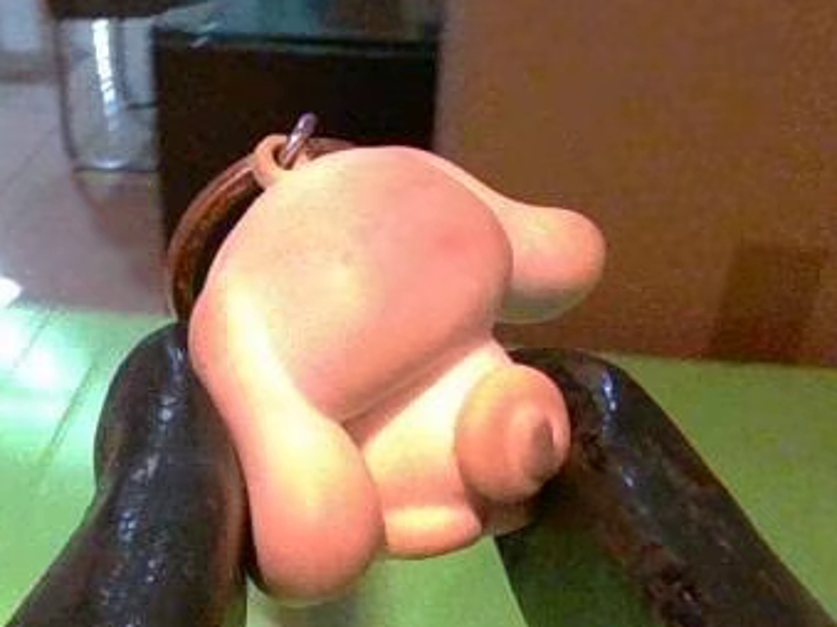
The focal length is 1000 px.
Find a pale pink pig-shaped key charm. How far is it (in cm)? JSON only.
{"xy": [391, 433], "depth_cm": 8.4}
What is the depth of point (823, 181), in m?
0.454
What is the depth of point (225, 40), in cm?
85.7
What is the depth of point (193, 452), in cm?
7.6
